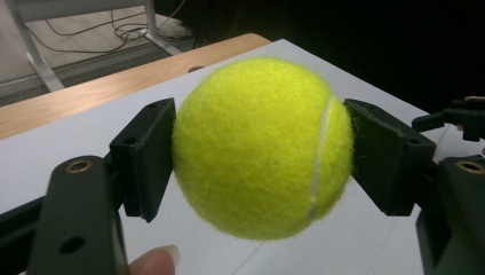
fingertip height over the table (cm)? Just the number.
17.9
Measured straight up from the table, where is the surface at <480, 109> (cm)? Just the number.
8.8
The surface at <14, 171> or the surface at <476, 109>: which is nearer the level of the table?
surface at <14, 171>
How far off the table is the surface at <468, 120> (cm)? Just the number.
7.8
